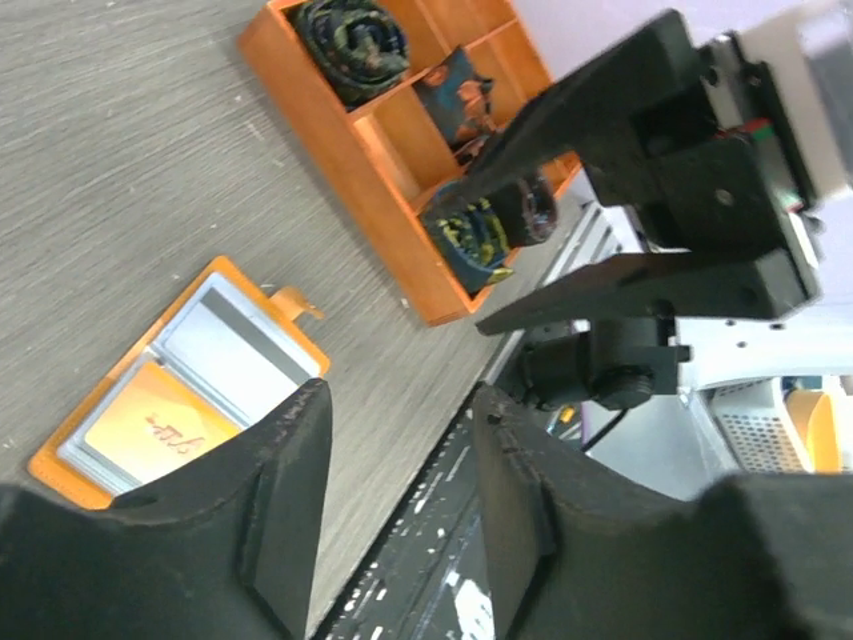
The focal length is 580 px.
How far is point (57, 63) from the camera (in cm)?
32.2
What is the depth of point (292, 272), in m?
0.398
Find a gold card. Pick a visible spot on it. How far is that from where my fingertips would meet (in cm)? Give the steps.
Where the fingertips would meet: pixel (399, 393), depth ≈ 14.9 cm
Gold card: pixel (160, 426), depth ≈ 29.6 cm
Forward = object depth - fingertip depth = 29.6 - 14.9 = 14.7 cm
Right of the fingertips ≈ -12.5 cm
Down from the fingertips ≈ 3.5 cm
Distance = √(forward² + right² + down²) = √(14.7² + (-12.5)² + 3.5²) = 19.6 cm
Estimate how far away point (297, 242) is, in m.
0.407
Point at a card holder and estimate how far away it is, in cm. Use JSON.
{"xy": [223, 359], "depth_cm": 33.5}
